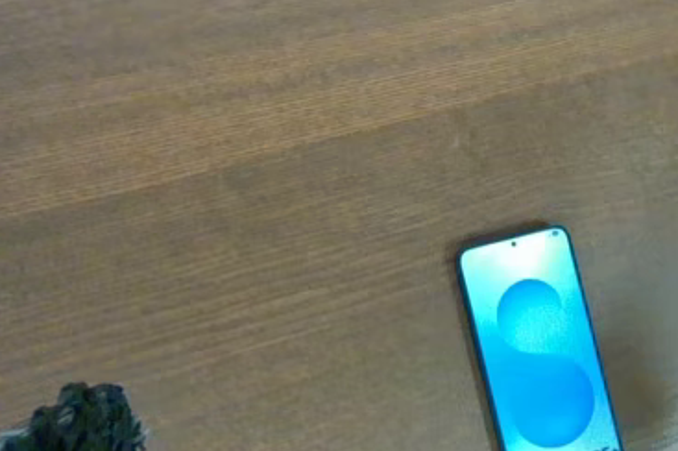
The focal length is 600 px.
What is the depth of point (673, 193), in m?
0.413
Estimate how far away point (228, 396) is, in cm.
33.0
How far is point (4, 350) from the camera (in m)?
0.308
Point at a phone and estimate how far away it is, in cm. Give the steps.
Position in the image: (520, 272)
Endpoints: (485, 379), (598, 350)
Apparent size = sqrt((598 - 485)^2 + (379 - 350)^2) = 117 px
Real size: about 7.5 cm
Distance from the camera = focal length * real size / apparent size = 600 * 7.5 / 117 = 38.5 cm
